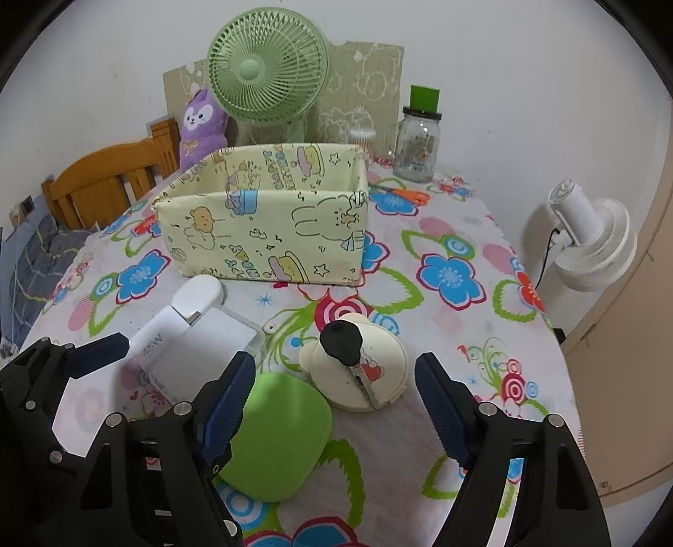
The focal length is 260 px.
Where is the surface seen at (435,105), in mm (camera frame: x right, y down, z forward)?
(172, -313, 339)

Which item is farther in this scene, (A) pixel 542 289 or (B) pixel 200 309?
(A) pixel 542 289

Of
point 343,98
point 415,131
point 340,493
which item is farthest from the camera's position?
point 343,98

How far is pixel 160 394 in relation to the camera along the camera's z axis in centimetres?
16.3

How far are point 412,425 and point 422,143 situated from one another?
0.430 meters

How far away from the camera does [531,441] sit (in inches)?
2.07

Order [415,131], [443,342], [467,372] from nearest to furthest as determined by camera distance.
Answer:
[467,372] < [443,342] < [415,131]

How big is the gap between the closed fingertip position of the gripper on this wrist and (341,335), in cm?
6.2

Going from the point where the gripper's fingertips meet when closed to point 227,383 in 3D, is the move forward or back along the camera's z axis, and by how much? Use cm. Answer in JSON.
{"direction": "back", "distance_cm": 4.4}

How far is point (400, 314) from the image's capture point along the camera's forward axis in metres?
0.226

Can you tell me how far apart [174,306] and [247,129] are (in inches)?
20.29

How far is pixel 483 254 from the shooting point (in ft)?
0.965

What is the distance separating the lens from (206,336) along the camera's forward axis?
17.1cm

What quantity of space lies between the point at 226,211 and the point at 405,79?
0.507 metres

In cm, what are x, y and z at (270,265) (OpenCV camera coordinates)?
(-5.8, -2.1, 22.9)

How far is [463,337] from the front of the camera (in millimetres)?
208

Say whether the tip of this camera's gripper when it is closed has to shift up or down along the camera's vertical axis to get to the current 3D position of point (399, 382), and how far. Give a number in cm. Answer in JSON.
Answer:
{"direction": "down", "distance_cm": 3.1}

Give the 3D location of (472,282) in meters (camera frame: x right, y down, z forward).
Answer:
(0.152, -0.006, 0.257)

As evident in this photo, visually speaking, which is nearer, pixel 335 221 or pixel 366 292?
pixel 335 221

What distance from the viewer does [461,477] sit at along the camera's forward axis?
0.126m

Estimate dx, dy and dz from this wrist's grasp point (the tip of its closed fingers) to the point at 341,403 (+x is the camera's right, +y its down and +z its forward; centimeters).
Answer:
(0.3, 4.1, 3.4)

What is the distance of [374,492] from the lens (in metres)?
0.125

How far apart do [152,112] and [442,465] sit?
903 mm

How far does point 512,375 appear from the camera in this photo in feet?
0.582

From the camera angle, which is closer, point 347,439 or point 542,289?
point 347,439

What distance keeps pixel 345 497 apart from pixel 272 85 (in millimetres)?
462

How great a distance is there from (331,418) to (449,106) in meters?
0.623
